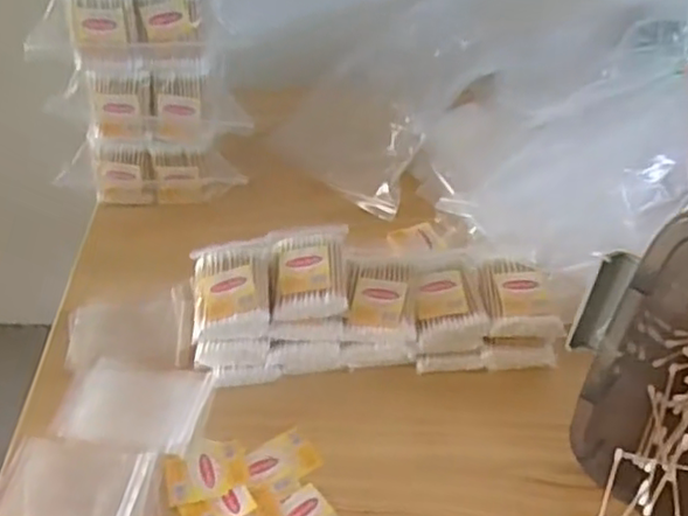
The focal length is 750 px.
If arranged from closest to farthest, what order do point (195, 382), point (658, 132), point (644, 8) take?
point (195, 382), point (658, 132), point (644, 8)

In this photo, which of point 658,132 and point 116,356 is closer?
point 116,356

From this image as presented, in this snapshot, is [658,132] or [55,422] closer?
[55,422]

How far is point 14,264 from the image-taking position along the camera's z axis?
124.7 centimetres

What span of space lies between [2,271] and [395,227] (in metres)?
0.822

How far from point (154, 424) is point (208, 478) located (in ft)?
0.195

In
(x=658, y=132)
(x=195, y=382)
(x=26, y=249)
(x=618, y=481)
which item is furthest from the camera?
(x=26, y=249)

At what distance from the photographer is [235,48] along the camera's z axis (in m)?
0.782

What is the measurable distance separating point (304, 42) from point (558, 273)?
389mm

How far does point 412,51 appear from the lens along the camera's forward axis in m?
0.757

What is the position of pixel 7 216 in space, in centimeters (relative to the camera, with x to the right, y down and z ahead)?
(-54.4, -6.7, 120.5)

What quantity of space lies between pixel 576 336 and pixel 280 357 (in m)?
0.220

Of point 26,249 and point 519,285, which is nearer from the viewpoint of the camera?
point 519,285

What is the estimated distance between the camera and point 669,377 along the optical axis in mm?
585

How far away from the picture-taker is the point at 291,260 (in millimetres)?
581

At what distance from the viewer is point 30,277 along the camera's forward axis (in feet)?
4.197

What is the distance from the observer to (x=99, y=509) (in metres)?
0.521

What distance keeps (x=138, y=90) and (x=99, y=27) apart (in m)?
0.063

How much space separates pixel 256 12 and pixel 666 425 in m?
0.557

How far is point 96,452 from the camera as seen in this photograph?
1.800 feet

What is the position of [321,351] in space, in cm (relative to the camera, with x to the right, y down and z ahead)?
(-1.7, 7.3, 57.7)

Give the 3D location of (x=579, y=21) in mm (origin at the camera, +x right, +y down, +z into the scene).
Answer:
(246, -246, 777)

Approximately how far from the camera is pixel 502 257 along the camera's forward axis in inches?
24.18
